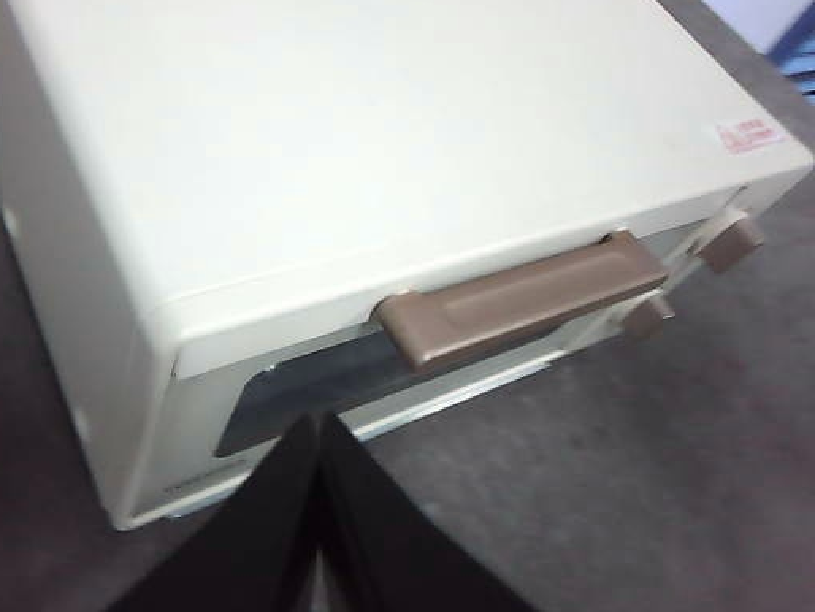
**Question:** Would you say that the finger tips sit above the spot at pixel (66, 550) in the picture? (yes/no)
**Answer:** Yes.

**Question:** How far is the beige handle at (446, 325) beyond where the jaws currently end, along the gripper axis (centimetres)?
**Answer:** About 12.4 centimetres along the axis.

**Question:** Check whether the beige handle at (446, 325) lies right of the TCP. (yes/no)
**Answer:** yes

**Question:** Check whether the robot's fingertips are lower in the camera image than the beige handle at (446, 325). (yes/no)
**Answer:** Yes.

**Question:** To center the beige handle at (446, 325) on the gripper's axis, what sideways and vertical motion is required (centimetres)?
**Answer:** Go 4.3 centimetres to the right and 3.9 centimetres down.

